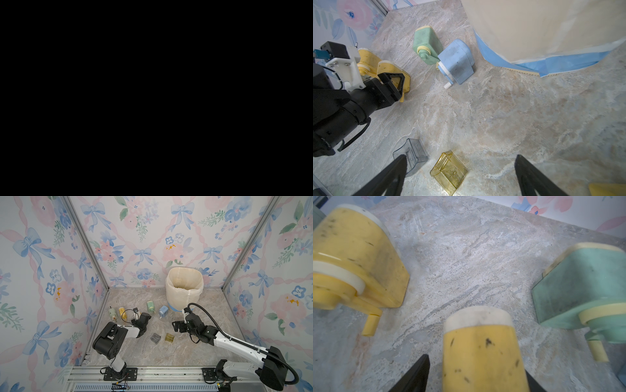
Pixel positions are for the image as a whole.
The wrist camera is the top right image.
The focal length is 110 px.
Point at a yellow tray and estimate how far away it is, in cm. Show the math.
Pixel: (449, 171)
Opposite edges: (438, 160), (460, 184)
Size in pixels = √((460 − 438)² + (184 − 160)²) = 33 px
Actual size ≈ 6.7 cm
Depth = focal length × actual size / size in pixels = 110 × 6.7 / 33 = 22.3 cm
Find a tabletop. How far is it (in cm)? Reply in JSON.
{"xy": [516, 110], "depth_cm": 23.7}
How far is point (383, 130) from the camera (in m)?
0.33
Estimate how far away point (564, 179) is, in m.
0.18
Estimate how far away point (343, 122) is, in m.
0.18
